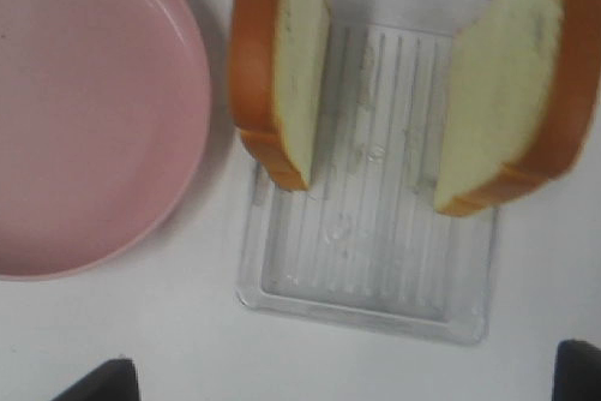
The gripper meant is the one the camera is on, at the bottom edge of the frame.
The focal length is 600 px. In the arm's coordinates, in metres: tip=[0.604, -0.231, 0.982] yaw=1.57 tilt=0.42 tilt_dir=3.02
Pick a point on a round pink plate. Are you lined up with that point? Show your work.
Round pink plate: pixel (82, 72)
Where the gripper would land: (305, 311)
Offset right in the picture ≈ -0.131 m
Offset up in the picture ≈ 0.138 m
Picture right, in the arm's axes = (cos(yaw), sin(yaw)) = (cos(1.57), sin(1.57)) = (0.001, 1.000)
Picture up, in the arm's axes = (-sin(yaw), cos(yaw)) = (-1.000, 0.001)
Move = offset right × picture right + offset up × picture up = -0.131 × (0.001, 1.000) + 0.138 × (-1.000, 0.001) = (-0.138, -0.131) m
New position = tip + move = (0.604, -0.231) + (-0.138, -0.131) = (0.466, -0.362) m
Distance to move = √((-0.138)² + (-0.131)²) = 0.190 m
Lined up (within 0.02 m)? 0.190 ≥ 0.02, so no
